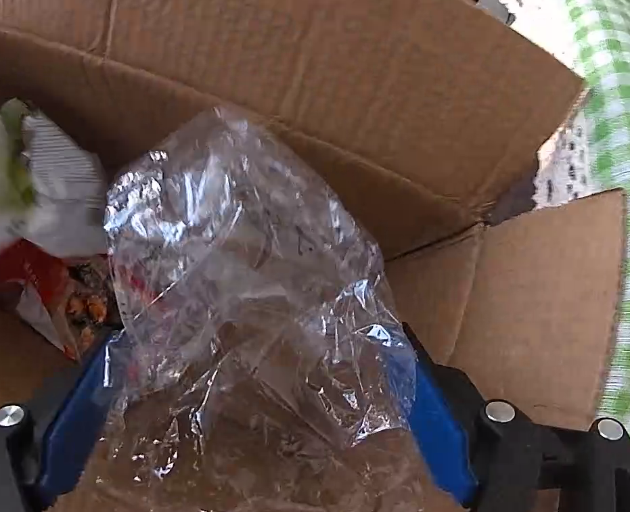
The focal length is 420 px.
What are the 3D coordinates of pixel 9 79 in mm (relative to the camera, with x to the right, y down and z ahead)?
(-186, -107, 189)

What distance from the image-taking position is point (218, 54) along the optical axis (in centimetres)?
14.7

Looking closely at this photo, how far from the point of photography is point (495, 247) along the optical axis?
165mm

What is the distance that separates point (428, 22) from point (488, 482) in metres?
0.14

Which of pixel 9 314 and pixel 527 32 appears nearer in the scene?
pixel 527 32

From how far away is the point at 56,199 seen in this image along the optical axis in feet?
0.76

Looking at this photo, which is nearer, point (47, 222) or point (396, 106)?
point (396, 106)

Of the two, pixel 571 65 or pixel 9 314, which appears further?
pixel 9 314

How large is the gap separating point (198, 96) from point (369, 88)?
0.237 ft

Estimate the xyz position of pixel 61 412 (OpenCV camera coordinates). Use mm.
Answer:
(-49, 33, 68)

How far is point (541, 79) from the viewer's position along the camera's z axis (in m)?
0.13

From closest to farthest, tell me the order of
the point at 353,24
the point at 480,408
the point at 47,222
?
the point at 480,408
the point at 353,24
the point at 47,222

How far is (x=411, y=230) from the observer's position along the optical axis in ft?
0.70

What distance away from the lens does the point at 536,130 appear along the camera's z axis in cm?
14.5

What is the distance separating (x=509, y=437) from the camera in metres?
0.07

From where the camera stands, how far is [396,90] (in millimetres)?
146

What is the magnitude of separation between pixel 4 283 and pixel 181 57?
0.25 metres

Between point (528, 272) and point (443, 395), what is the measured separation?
75 mm

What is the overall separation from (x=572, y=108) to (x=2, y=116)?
319 mm

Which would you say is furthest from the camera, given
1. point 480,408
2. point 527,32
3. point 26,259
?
point 26,259

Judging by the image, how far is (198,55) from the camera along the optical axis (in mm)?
148

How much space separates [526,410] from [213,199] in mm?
120

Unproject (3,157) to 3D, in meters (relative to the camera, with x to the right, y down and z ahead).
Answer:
(-0.205, -0.062, 0.214)
